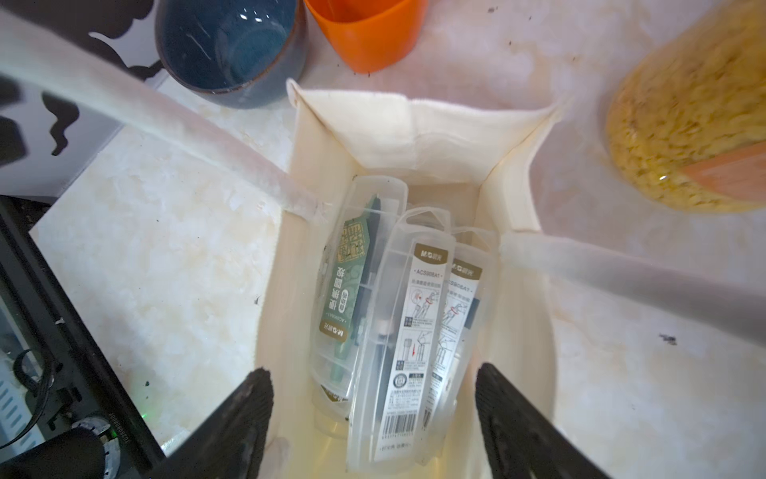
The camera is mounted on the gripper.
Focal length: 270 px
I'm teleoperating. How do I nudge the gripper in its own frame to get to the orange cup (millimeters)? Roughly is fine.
5 mm to the left, 128 mm up, 205 mm forward

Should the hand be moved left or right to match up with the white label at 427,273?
right

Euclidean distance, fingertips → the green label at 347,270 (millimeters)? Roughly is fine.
79 mm

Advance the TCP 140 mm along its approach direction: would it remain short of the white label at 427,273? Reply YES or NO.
NO

